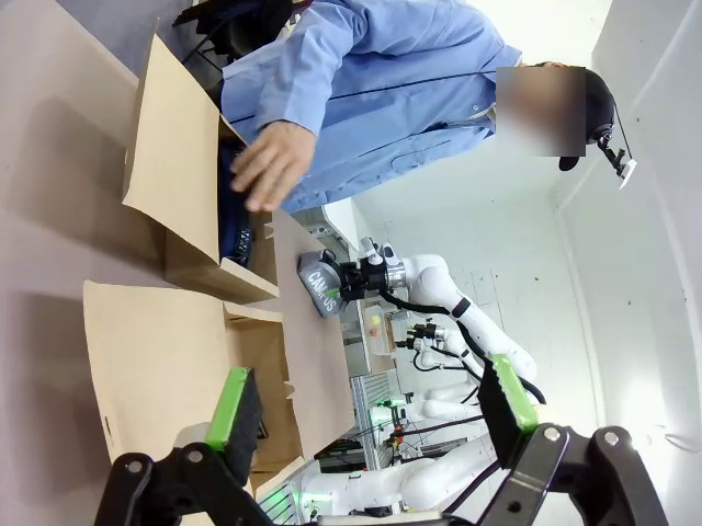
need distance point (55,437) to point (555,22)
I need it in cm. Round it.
approx. 297 centimetres
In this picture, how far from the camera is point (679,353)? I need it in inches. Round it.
approx. 72 inches
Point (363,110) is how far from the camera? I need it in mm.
approx. 806 millimetres
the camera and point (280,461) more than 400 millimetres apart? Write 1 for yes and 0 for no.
1
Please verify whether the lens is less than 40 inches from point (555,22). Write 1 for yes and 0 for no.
0
